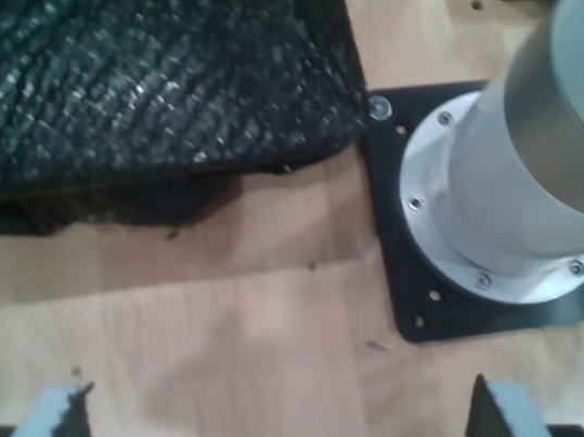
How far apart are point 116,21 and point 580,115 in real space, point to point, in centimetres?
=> 18.4 centimetres
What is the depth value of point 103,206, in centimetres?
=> 31.7 centimetres
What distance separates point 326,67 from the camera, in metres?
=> 0.282 metres
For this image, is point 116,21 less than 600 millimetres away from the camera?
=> Yes
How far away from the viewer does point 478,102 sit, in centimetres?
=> 30.0 centimetres
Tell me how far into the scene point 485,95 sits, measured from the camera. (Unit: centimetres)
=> 28.8 centimetres
